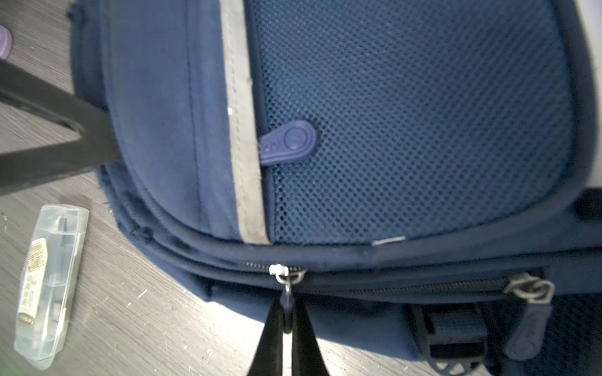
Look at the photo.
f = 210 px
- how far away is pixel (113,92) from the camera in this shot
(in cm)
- Pixel (113,92) sits about 8.0 centimeters away.
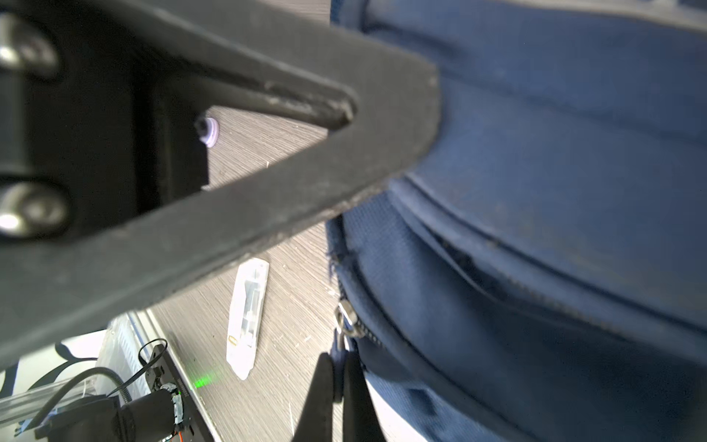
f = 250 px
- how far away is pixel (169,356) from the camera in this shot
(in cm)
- Pixel (169,356) sits about 41.3 centimeters away.
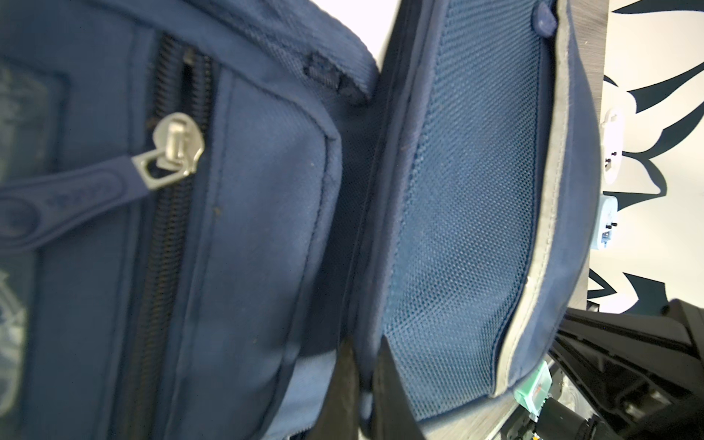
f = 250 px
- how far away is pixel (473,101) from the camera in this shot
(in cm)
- Pixel (473,101) sits about 9.7 centimeters away.
